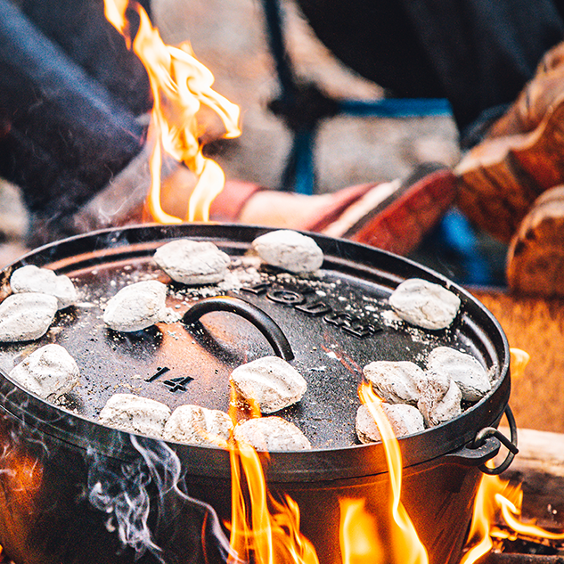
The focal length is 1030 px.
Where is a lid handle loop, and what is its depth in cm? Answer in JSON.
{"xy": [247, 314], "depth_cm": 68.5}
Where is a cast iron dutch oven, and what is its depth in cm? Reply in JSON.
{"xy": [192, 358], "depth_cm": 71.5}
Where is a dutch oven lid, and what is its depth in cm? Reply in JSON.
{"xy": [230, 339], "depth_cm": 74.0}
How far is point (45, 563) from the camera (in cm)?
68.7
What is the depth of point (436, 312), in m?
0.753
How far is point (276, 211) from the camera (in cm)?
109.8
